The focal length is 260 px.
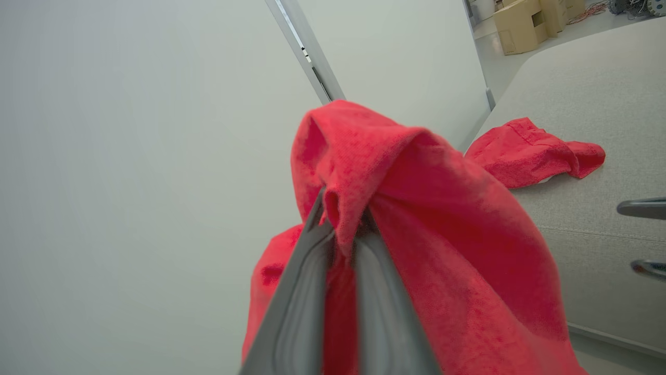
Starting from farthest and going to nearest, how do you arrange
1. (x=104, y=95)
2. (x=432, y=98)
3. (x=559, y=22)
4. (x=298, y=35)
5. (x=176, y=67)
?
1. (x=559, y=22)
2. (x=432, y=98)
3. (x=298, y=35)
4. (x=176, y=67)
5. (x=104, y=95)

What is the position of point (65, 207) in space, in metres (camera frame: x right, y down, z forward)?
(-0.412, 0.044, 0.373)

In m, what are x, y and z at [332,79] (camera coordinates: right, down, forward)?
(-0.001, -0.281, 0.719)

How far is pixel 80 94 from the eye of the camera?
0.379 m

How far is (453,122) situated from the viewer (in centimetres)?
111.5

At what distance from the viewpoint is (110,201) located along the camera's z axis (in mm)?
410

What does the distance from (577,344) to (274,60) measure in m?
0.920

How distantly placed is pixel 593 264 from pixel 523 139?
240 millimetres

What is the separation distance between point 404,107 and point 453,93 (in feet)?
1.200

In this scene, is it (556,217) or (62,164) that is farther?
(556,217)

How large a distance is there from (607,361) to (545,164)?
0.426m

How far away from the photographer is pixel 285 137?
24.54 inches

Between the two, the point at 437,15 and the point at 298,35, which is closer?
the point at 298,35

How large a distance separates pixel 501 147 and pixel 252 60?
559mm

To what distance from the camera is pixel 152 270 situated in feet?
1.478

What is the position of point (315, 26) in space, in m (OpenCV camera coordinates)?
(-0.046, -0.409, 0.678)

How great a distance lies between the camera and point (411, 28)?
3.044ft

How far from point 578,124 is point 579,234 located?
0.294 m

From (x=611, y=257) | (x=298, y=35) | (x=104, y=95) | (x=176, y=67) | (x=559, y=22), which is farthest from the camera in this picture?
(x=559, y=22)

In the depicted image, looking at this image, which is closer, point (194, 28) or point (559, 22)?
point (194, 28)

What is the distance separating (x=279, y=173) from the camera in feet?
2.005

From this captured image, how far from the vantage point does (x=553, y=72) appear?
0.810 meters

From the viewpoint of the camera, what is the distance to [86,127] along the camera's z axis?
38.5 cm
